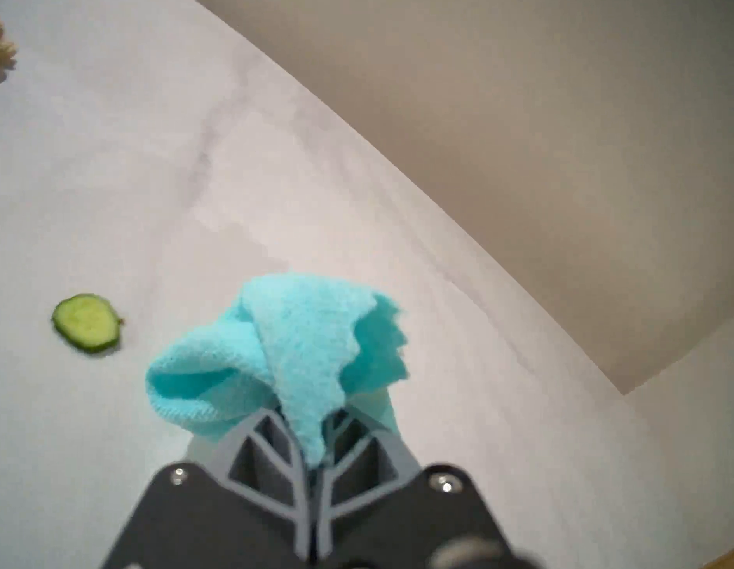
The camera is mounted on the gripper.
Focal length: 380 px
Query: Would you say the spot at column 577, row 130 or the spot at column 557, row 380 is farther from the camera? Answer in a sentence.
Result: The farther one is the spot at column 577, row 130.
Query: How far from the camera would you say the spot at column 604, row 401 is in m? Round it. Tell me briefly.
Result: Around 0.70 metres.
Query: The spot at column 134, row 62 is how far from the camera in m? Round it. Tell me briefly.
Result: Close to 0.36 metres.
Query: Which has the larger depth value, the spot at column 524, row 411 or the spot at column 270, row 456? Tell me briefly.
Result: Farther: the spot at column 524, row 411
Query: In the actual world, the spot at column 524, row 411 is how far from the spot at column 557, row 380 in m? Round it. Tell me briefly.
Result: About 0.20 metres apart.
Query: How far off is the spot at column 270, row 456 from the spot at column 577, row 130 in m? Round it. Tell me briefly.
Result: Roughly 1.02 metres.
Query: How far is the spot at column 81, row 206 from where the picture was taken in m? Round it. Tell me briefly.
Result: About 0.19 metres.
